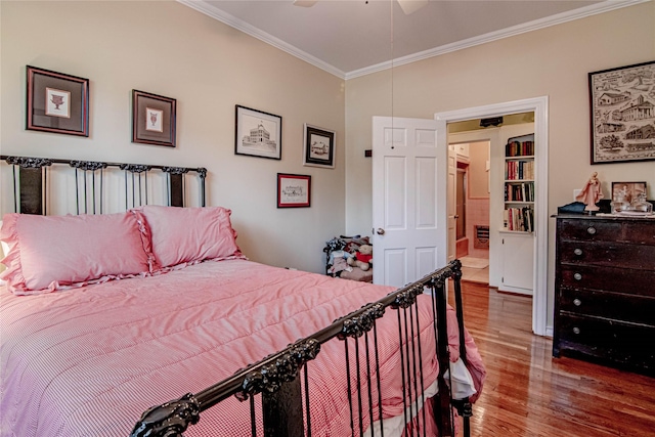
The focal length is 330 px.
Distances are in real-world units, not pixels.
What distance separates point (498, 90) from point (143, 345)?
3500 mm

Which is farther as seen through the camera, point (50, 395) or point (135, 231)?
point (135, 231)

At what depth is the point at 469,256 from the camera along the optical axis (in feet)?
24.0

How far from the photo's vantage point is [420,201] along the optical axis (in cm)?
341

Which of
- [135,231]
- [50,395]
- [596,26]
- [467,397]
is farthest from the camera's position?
[596,26]

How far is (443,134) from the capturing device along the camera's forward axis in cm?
345

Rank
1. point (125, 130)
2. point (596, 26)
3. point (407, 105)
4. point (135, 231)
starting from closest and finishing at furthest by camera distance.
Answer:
1. point (135, 231)
2. point (125, 130)
3. point (596, 26)
4. point (407, 105)

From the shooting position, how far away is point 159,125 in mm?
2395

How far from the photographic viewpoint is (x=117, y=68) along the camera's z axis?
2.19 m

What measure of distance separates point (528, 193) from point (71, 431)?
5.10 m

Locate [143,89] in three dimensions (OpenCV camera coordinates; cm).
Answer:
(-131, -92, 232)

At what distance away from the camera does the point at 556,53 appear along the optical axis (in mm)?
2877

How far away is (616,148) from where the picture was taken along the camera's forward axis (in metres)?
2.63

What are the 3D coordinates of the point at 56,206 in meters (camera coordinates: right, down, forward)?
(-1.63, -0.07, 1.96)

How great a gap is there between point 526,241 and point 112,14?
4903 millimetres

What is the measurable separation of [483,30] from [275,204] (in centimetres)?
260

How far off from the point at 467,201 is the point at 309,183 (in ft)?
16.8

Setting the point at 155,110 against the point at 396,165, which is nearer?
the point at 155,110

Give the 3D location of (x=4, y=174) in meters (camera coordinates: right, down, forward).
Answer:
(-1.77, -0.24, 1.78)

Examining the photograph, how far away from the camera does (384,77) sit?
153 inches

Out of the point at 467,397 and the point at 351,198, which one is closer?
the point at 467,397

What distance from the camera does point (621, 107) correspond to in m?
2.62

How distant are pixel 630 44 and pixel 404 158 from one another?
1.95m
